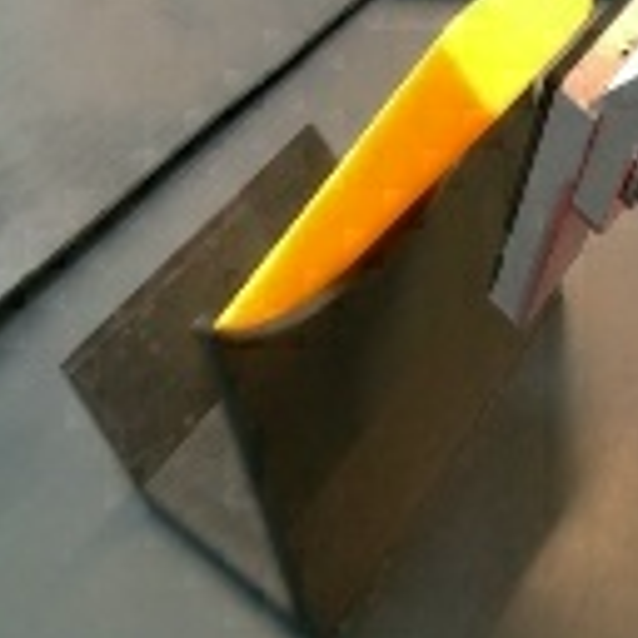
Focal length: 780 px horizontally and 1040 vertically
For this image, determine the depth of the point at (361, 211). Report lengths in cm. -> Approximately 17.0 centimeters.
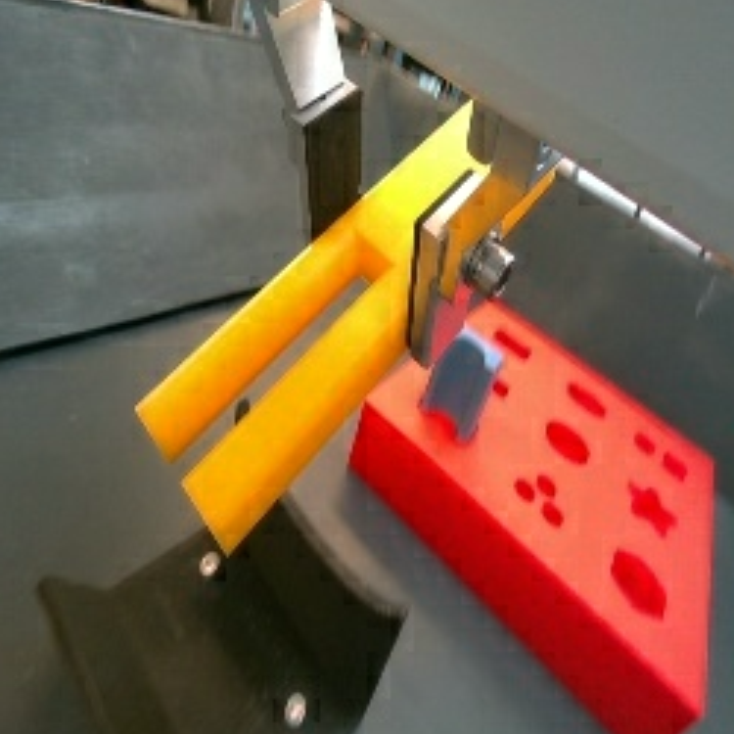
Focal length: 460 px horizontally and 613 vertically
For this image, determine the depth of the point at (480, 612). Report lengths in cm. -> Approximately 30.0 centimeters.
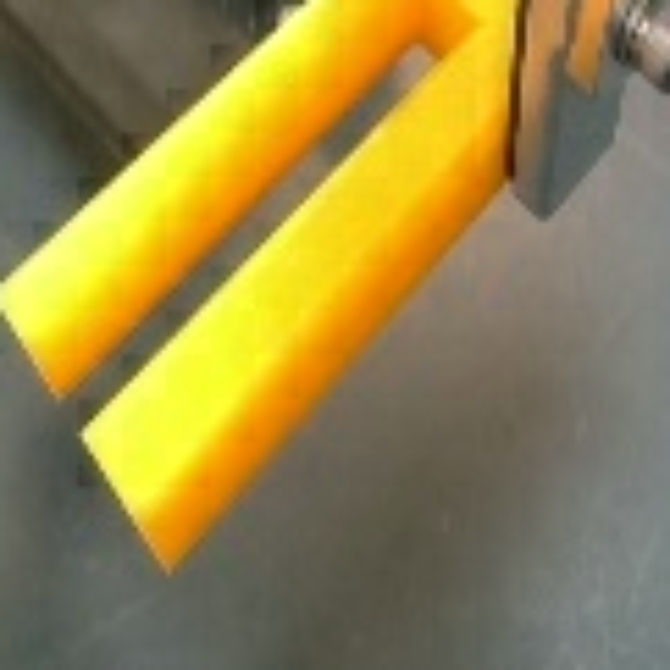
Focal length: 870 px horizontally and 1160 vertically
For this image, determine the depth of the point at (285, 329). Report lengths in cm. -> Approximately 12.8 centimeters.
